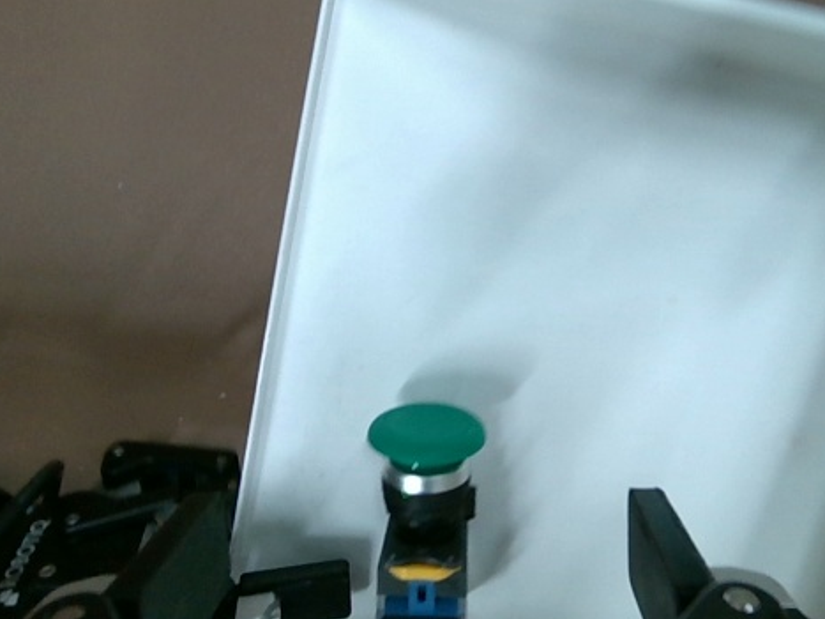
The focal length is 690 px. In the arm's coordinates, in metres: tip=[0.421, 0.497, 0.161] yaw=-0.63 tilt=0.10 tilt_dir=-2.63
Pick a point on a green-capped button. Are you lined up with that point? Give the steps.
Green-capped button: pixel (428, 437)
Going straight down, the gripper lands at: (448, 376)
Gap right in the picture ≈ -0.006 m
Gap up in the picture ≈ -0.013 m
Picture right, in the arm's axes = (cos(yaw), sin(yaw)) = (cos(-0.63), sin(-0.63)) = (0.808, -0.589)
Picture up, in the arm's axes = (-sin(yaw), cos(yaw)) = (0.589, 0.808)
Move = gap right × picture right + gap up × picture up = -0.006 × (0.808, -0.589) + (-0.013) × (0.589, 0.808) = (-0.013, -0.007) m
Goal = tip + move = (0.421, 0.497) + (-0.013, -0.007) = (0.408, 0.490) m
Distance to move = √((-0.013)² + (-0.007)²) = 0.015 m
Lined up (within 0.02 m)? 0.015 < 0.02, so yes
